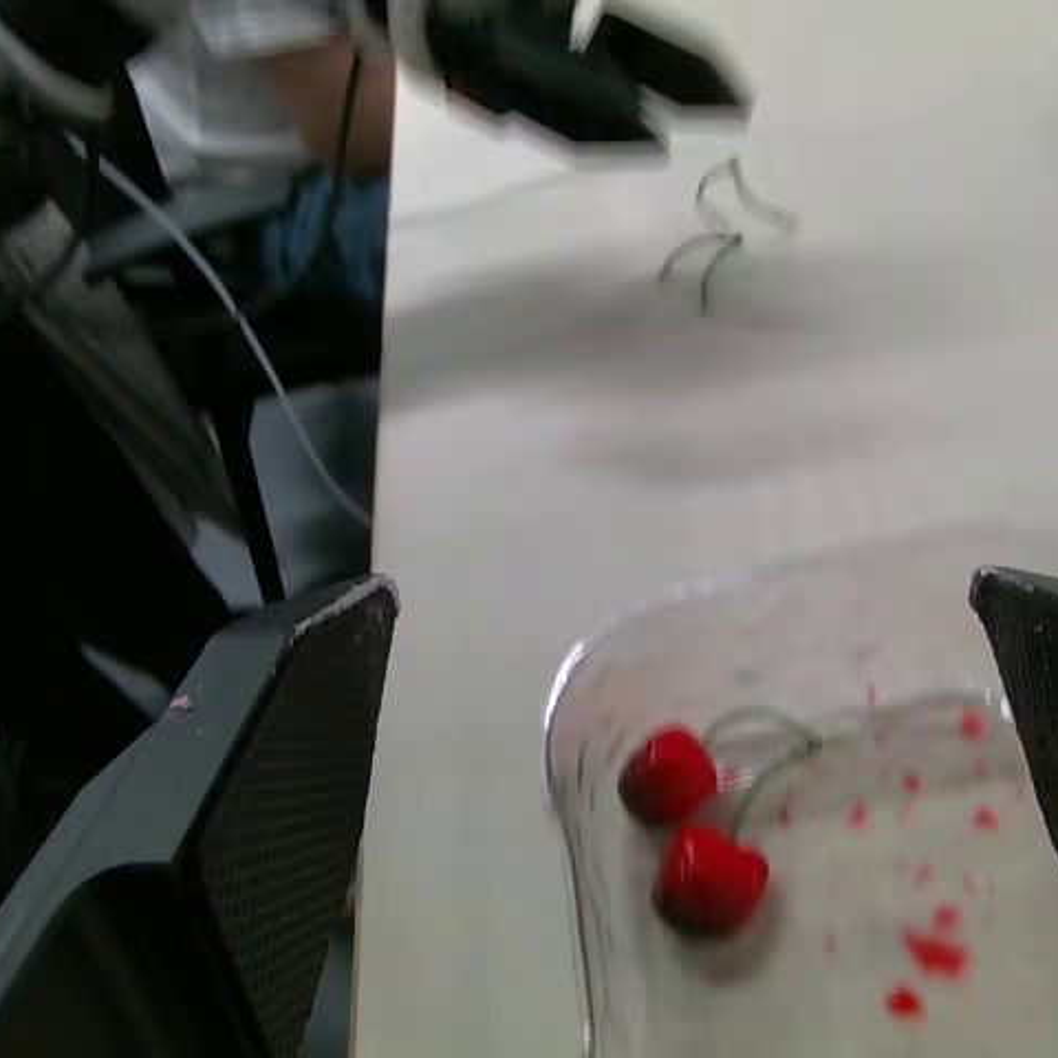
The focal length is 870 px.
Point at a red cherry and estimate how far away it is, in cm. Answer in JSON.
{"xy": [710, 882], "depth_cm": 23.7}
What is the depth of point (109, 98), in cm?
34.5
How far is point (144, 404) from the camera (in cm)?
85.5
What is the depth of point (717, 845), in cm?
24.2
